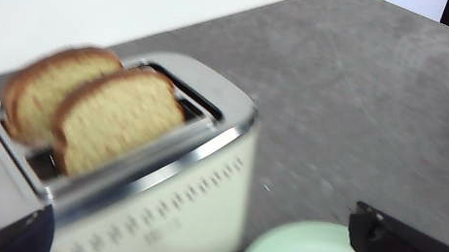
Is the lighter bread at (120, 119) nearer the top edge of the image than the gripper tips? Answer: Yep
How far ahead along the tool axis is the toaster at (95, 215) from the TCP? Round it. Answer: 5 inches
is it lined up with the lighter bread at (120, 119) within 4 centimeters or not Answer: Nope
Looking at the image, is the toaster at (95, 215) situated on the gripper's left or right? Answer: Left
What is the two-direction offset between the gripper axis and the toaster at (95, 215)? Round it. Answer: Left 3 inches, then down 3 inches
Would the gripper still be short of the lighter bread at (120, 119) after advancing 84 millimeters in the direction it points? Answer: Yep
